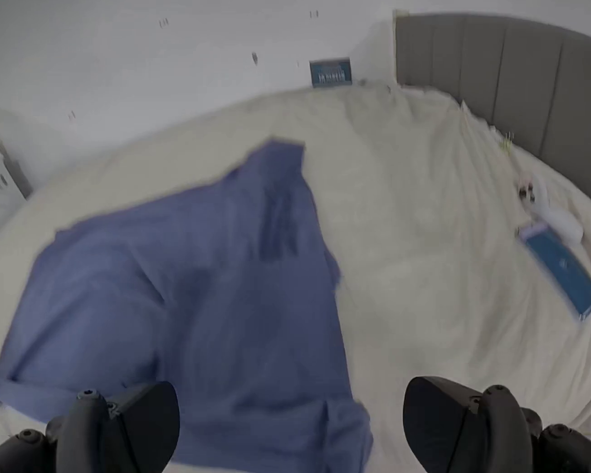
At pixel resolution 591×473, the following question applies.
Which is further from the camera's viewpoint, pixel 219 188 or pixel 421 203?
pixel 219 188

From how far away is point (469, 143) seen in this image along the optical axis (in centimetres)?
40.7

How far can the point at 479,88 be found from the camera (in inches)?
17.68

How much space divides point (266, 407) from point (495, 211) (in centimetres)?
37.3

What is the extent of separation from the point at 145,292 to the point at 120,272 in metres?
0.07

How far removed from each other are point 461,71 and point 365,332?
694 mm

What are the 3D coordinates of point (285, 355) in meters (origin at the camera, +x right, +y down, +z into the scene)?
(-0.009, 0.108, 0.216)

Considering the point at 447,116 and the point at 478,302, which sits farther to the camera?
the point at 447,116

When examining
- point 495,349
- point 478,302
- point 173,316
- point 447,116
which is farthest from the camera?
point 447,116

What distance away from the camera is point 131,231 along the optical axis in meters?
0.39

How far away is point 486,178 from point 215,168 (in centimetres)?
49.8

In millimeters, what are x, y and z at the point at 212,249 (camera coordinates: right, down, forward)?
(-108, 16, 322)

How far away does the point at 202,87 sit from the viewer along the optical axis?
3.229 ft

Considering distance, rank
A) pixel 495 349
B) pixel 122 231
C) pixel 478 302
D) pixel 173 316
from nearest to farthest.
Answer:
pixel 495 349
pixel 478 302
pixel 173 316
pixel 122 231

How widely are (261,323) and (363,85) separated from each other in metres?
1.00

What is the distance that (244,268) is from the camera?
28.4 centimetres

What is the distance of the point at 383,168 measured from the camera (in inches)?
15.57

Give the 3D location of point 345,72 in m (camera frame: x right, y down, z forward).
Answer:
(0.221, -0.733, 0.996)

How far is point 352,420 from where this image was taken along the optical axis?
0.552 feet

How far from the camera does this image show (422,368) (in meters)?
0.19

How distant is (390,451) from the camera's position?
0.15 m

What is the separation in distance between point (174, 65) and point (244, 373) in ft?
3.98

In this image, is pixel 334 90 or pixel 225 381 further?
pixel 334 90
